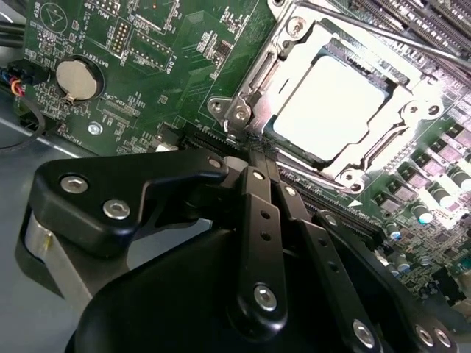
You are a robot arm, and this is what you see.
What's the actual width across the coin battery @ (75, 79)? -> About 22 millimetres, judging by the image.
